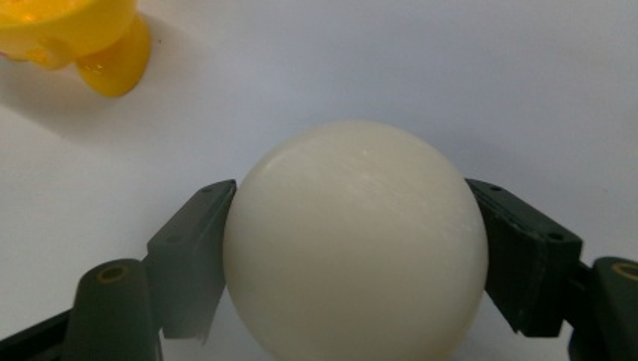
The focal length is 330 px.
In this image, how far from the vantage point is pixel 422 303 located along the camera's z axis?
7.1 cm

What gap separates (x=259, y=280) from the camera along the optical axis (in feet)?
0.25

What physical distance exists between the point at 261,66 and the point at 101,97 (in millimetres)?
84

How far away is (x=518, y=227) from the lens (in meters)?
0.07

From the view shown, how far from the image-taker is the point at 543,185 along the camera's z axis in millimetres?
140

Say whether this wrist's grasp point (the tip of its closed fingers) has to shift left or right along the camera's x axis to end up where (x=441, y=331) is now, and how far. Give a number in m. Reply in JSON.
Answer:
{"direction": "right", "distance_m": 0.018}

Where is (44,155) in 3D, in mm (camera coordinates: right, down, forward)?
(-136, -12, 161)

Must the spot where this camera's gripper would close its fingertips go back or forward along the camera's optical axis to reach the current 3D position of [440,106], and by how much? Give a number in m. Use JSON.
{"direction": "forward", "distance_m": 0.040}

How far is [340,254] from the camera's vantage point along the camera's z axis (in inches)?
2.86

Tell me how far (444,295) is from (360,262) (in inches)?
0.79

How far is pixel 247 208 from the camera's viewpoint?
0.08 meters

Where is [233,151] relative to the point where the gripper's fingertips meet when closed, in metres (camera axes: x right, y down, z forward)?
(-0.049, -0.020, 0.042)

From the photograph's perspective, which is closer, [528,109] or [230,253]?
[230,253]

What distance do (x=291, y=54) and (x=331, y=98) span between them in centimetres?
3.3

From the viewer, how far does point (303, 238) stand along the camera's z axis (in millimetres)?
74

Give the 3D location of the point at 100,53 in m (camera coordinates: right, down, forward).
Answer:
(-0.101, -0.059, 0.150)

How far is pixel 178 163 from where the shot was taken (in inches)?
6.09

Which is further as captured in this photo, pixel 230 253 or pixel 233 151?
pixel 233 151

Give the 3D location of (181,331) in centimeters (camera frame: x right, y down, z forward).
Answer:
(-2.9, 3.2, 6.9)

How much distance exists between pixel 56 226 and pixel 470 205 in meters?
0.17

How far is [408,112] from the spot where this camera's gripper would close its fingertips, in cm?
6.5

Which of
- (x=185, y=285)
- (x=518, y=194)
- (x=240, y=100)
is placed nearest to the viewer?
(x=185, y=285)

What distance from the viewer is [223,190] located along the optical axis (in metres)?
0.09

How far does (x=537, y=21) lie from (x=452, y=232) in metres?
0.15

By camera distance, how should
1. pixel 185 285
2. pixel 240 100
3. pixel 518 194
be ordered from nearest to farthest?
pixel 185 285 < pixel 518 194 < pixel 240 100

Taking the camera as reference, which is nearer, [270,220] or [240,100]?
[270,220]

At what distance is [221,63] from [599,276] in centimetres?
16.7
